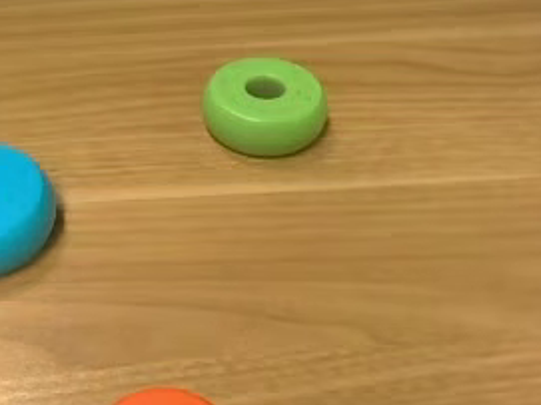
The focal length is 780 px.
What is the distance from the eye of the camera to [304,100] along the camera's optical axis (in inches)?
13.06

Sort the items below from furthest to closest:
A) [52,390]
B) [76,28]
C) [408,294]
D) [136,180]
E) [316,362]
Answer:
1. [76,28]
2. [136,180]
3. [408,294]
4. [316,362]
5. [52,390]

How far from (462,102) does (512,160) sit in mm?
42

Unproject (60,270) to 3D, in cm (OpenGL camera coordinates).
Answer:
(-7.5, -2.4, -27.4)

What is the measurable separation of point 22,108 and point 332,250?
15.3cm

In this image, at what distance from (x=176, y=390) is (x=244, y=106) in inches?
5.53

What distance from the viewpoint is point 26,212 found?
26.7cm

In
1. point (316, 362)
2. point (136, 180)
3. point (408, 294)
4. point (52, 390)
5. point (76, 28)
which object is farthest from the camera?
point (76, 28)

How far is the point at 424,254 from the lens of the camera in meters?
0.300

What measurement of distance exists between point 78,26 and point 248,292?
0.195 metres

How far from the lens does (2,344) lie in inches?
9.73

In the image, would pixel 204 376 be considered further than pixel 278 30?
No

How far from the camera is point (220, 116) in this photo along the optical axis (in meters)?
0.327

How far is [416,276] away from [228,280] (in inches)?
2.65

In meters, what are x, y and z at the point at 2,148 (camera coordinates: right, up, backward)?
(-0.102, 0.021, -0.290)

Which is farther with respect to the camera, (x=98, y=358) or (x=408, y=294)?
(x=408, y=294)

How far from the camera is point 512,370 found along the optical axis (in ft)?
0.867

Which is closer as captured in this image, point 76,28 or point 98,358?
point 98,358

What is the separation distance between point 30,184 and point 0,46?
0.132 metres

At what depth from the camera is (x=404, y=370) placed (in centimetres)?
25.9

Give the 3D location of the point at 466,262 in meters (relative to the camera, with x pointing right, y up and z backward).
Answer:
(0.070, -0.022, -0.298)

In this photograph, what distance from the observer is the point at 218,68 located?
379mm

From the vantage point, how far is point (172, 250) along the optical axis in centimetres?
28.8
